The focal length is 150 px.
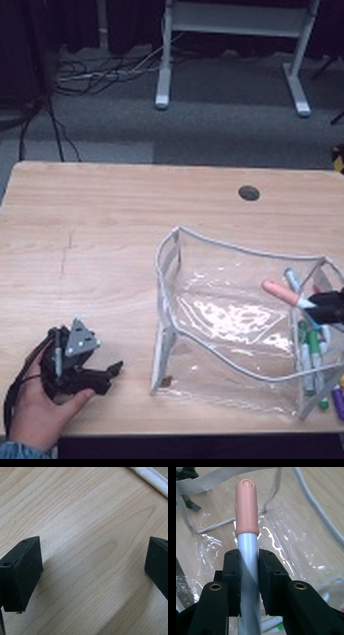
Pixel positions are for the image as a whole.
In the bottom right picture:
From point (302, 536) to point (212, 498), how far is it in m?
0.261

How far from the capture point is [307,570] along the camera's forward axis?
0.370 meters

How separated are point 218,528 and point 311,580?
25.1cm

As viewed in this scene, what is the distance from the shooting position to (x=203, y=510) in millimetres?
393

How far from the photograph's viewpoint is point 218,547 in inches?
14.06

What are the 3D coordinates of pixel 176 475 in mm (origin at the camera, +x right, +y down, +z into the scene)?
(-202, -183, 340)

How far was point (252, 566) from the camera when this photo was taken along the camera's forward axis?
0.317 feet

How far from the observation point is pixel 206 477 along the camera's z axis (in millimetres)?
234

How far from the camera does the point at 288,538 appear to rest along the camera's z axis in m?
0.393

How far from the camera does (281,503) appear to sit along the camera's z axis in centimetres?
43.1

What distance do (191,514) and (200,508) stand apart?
0.101 feet

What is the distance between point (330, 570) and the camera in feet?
1.240

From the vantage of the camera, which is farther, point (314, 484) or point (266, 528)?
point (314, 484)

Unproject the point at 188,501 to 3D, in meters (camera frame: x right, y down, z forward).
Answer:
(-0.178, -0.125, 0.355)

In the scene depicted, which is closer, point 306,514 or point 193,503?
point 193,503

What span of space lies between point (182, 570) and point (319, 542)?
33.7 centimetres

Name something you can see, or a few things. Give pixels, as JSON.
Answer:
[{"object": "marker", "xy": [247, 530]}]

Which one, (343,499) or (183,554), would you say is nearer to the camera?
(183,554)
